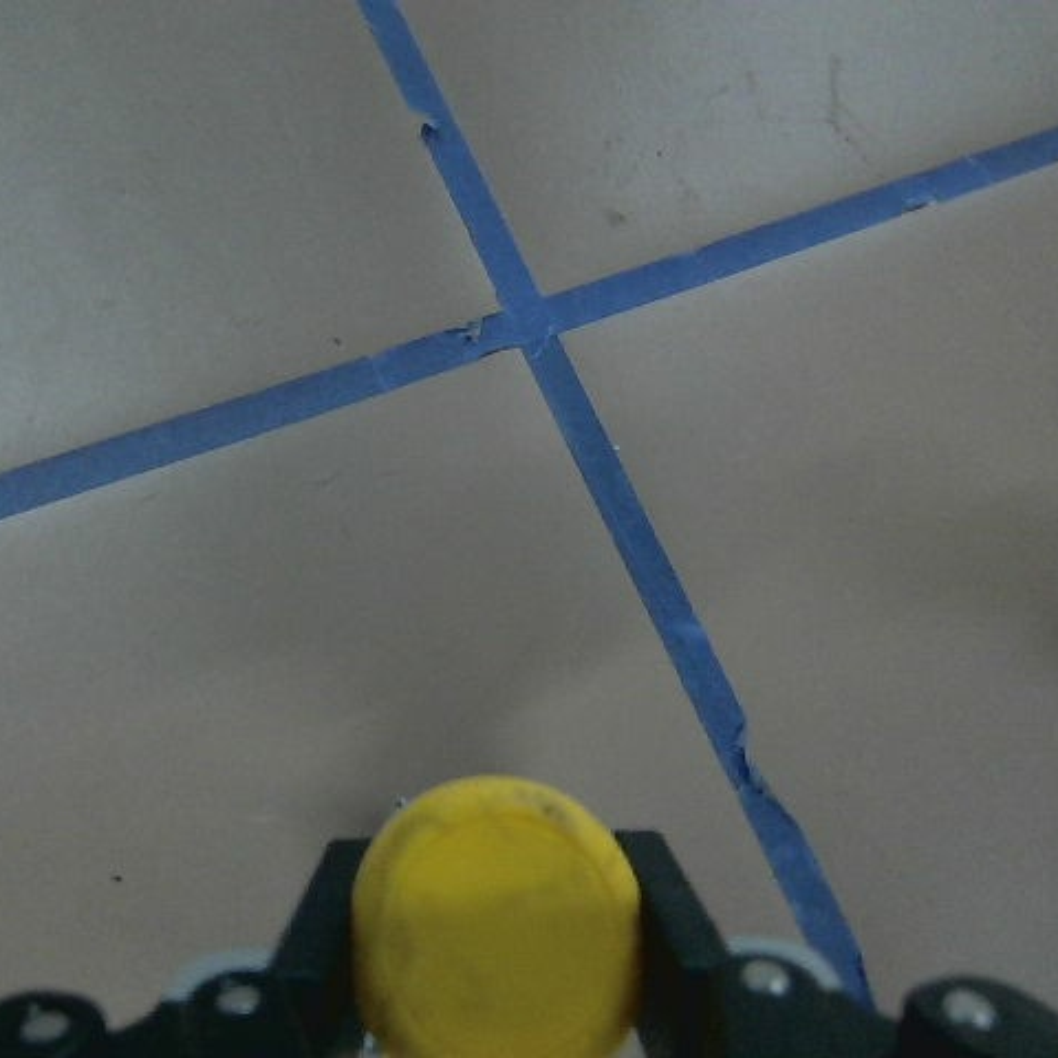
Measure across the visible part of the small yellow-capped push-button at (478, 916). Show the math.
True size ≈ 3.6 cm
Edge pixels: (353, 916), (638, 916)
Apparent size = 638 - 353 = 285 px
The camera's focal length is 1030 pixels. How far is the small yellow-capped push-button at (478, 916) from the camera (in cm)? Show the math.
Distance from the camera = focal length * true size / apparent size = 1030 * 3.6 / 285 = 13.0 cm
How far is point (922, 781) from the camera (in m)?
0.221
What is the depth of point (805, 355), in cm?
25.0
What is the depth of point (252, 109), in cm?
25.6
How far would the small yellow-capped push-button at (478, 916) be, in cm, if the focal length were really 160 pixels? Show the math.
Distance from the camera = focal length * true size / apparent size = 160 * 3.6 / 285 = 2.0 cm
